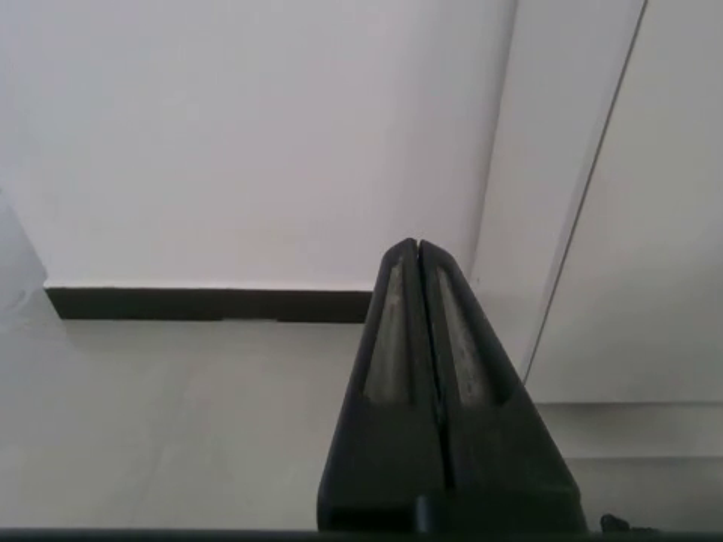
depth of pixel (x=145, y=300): 32.0in
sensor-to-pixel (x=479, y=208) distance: 28.2in
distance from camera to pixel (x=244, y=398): 28.4in
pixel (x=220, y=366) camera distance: 30.2in
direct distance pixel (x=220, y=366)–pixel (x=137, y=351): 5.7in
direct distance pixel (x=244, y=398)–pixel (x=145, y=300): 9.8in
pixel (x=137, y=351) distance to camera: 31.2in
